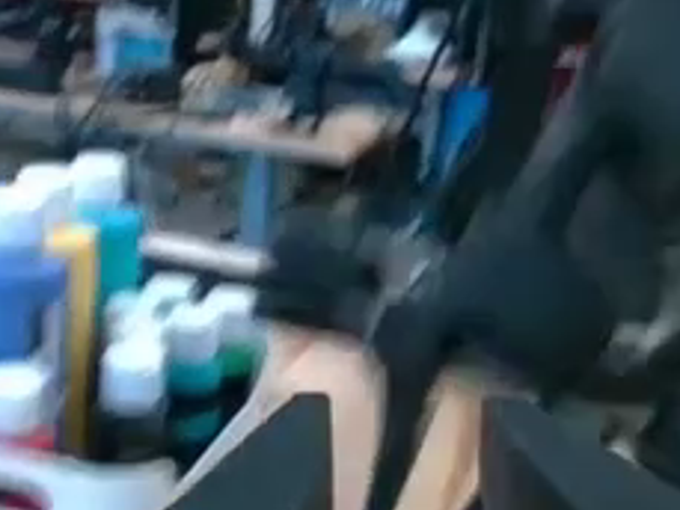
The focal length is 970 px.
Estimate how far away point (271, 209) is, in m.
2.526
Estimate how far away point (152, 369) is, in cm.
43.0
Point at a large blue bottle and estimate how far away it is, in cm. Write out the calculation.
Pixel: (7, 280)
Endpoints: (8, 188), (8, 360)
Size in the image = 360 - 188 = 172 px
True size: about 7.5 cm
Distance = focal length * true size / size in the image = 970 * 7.5 / 172 = 42.3 cm
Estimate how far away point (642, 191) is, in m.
0.279
